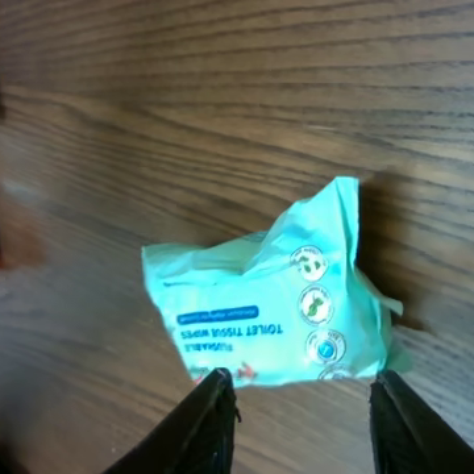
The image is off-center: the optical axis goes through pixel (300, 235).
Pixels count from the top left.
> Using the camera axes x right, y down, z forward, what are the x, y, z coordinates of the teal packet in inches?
-0.4, 1.1, 6.1
